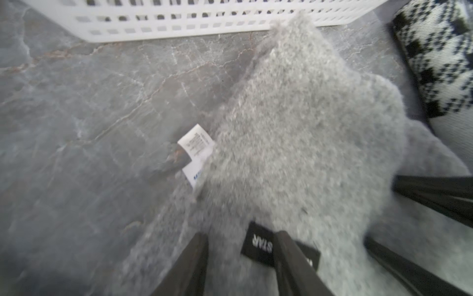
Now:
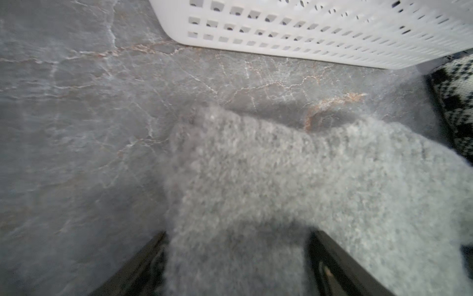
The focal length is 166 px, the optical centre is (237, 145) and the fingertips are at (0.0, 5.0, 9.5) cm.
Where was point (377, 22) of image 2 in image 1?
out of view
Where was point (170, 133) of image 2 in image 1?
[100, 131]
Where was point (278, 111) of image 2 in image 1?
[211, 92]
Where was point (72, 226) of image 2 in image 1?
[18, 225]
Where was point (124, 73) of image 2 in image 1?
[44, 82]
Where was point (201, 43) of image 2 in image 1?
[113, 38]
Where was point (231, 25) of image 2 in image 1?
[125, 16]
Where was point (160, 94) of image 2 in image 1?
[84, 97]
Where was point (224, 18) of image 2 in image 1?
[112, 11]
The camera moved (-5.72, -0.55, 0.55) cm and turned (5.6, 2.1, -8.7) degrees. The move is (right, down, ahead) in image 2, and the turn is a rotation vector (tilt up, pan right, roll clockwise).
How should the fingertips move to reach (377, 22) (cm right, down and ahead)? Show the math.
In image 1: out of view, so can't triangulate
Depth ≈ 10.9 cm
Right of the camera ≈ 9.2 cm
Down from the camera ≈ -7.6 cm
Offset = (right, down, depth) - fingertips = (9.2, -7.6, 10.9) - (0.0, 5.0, 9.5) = (9.2, -12.6, 1.4) cm
Is that point where the fingertips would close? no
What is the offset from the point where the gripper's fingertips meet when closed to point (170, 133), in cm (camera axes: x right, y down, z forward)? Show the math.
In image 1: (100, 131)
Lens distortion: small
Corrected for the turn = (100, 131) rotated by (-5.6, -2.1, 8.7) degrees = (93, 126)
Shift in x = 93 - 170 = -77 px
Pixels from centre = 93 - 237 = -144 px
Depth = (focal length · move right - pixels from centre · move ahead) / shift = (166 · (-5.72) - (-144) · 0.55) / (-77) = (-949.52 - (-79.2)) / (-77) = -870.32 / (-77) = 11.3 cm
Right of the camera = (x - centre x) · depth / focal length = (170 - 237) · 11.3 / 166 = -4.6 cm
Down from the camera = (y - centre y) · depth / focal length = (133 - 145) · 11.3 / 166 = -0.8 cm
Offset = (right, down, depth) - fingertips = (-4.6, -0.8, 11.3) - (0.0, 5.0, 9.5) = (-4.6, -5.8, 1.8) cm
Is that point where the fingertips would close? no
